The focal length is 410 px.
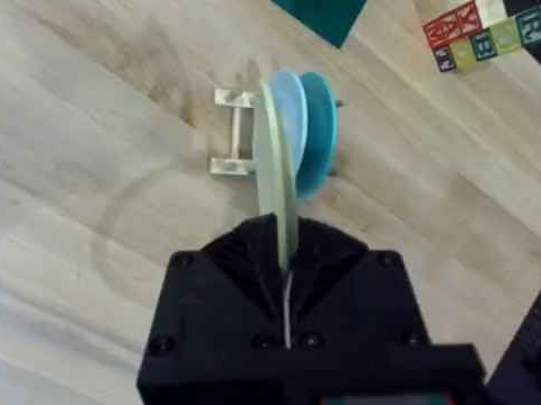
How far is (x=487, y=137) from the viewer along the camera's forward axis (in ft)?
1.659

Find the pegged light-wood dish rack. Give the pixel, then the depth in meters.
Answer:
(233, 134), 0.419 meters

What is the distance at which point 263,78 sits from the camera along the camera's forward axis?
0.426 m

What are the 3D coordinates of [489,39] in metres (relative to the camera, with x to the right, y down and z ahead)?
(0.214, -0.159, 0.393)

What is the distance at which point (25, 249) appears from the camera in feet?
1.279

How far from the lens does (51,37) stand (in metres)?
0.375

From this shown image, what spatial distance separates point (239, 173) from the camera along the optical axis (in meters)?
0.416

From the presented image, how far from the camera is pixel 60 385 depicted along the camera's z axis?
0.412 meters

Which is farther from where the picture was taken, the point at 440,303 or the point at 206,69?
the point at 440,303

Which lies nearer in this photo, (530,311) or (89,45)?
(89,45)

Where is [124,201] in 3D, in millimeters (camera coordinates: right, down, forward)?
(-142, -1, 407)

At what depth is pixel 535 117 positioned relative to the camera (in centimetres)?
52.1

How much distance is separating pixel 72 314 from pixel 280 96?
288mm

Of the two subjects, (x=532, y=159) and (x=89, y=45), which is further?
(x=532, y=159)

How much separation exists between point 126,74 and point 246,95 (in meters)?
0.114

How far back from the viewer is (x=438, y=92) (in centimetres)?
48.1

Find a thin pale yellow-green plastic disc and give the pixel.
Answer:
(280,169)

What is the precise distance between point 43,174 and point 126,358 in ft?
0.651

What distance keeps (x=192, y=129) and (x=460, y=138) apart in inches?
12.61
